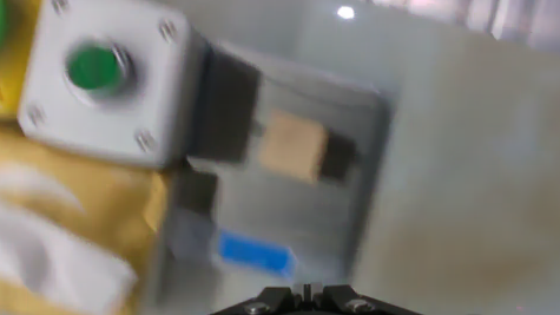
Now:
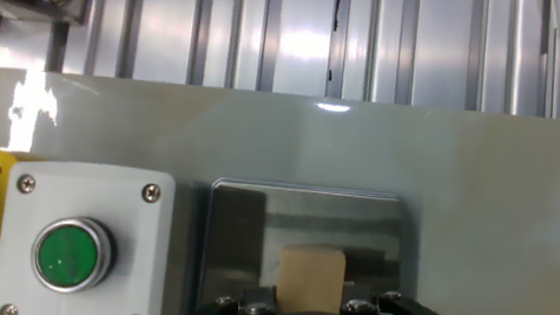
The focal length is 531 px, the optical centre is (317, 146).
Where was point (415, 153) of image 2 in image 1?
[401, 54]
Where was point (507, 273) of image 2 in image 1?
[459, 170]
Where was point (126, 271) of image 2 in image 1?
[141, 91]
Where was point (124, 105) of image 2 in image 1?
out of view
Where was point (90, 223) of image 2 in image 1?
[113, 43]
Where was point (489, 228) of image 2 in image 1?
[452, 130]
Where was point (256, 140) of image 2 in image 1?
[262, 17]
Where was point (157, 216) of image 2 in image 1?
[170, 51]
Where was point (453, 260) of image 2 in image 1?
[415, 151]
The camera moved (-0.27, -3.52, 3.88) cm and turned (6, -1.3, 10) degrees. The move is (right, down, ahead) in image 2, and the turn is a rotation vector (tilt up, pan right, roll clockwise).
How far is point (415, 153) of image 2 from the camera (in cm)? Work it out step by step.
In image 1: (401, 54)
Lens distortion: small
Corrected for the turn = (401, 54) rotated by (-6, 1.3, -10) degrees = (400, 96)
Shift in y = 96 - 153 = -57 px
Pixels from centre = 96 - 146 = -50 px
Depth = (focal length × move down - pixels from centre × move ahead) / shift = (531 × (-3.52) - (-50) × 3.88) / (-57) = (-1869.12 - (-194)) / (-57) = -1675.12 / (-57) = 29.4 cm
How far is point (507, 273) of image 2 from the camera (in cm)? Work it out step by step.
In image 1: (459, 170)
Lens distortion: small
Corrected for the turn = (459, 170) rotated by (-6, 1.3, -10) degrees = (480, 200)
Shift in y = 200 - 273 = -73 px
Pixels from centre = 200 - 146 = 54 px
Depth = (focal length × move down - pixels from centre × move ahead) / shift = (531 × (-3.52) - 54 × 3.88) / (-73) = (-1869.12 - 209.52) / (-73) = -2078.64 / (-73) = 28.5 cm
